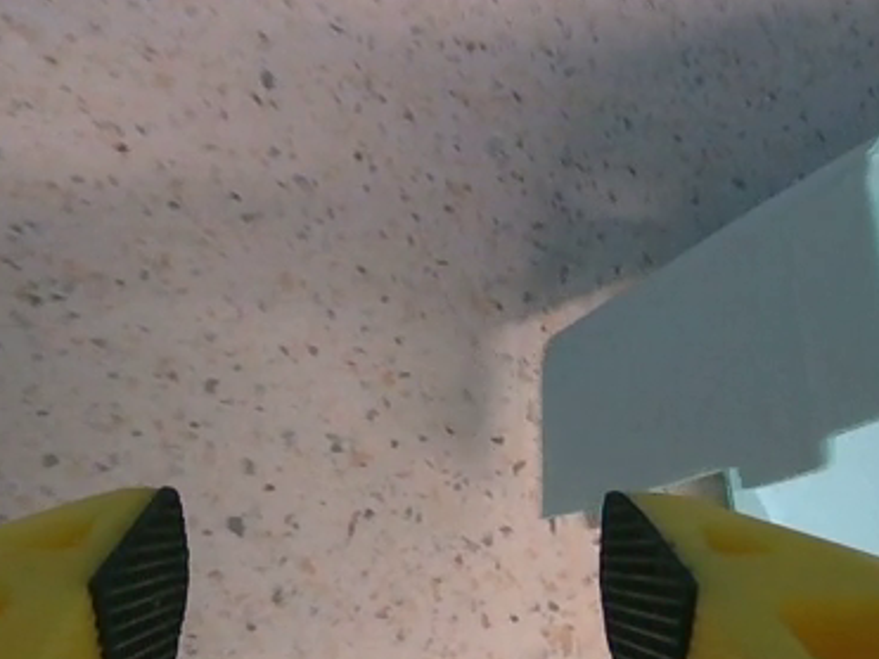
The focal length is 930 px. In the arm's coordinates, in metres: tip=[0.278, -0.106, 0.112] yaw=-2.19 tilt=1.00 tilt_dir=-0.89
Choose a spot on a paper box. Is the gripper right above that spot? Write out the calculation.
Paper box: at (804, 344)
Spot straight below the gripper: (193, 599)
Offset right in the image ≈ 0.079 m
Offset up in the image ≈ 0.037 m
Image right, in the arm's axes = (cos(yaw), sin(yaw)) = (cos(-2.19), sin(-2.19)) = (-0.580, -0.814)
Image up, in the arm's axes = (-sin(yaw), cos(yaw)) = (0.814, -0.580)
Move = offset right × image right + offset up × image up = 0.079 × (-0.580, -0.814) + 0.037 × (0.814, -0.580) = (-0.016, -0.086) m
Goal = tip + move = (0.278, -0.106) + (-0.016, -0.086) = (0.262, -0.192) m
Length of the move = √((-0.016)² + (-0.086)²) = 0.087 m
Lined up (within 0.02 m)? 0.087 ≥ 0.02, so no
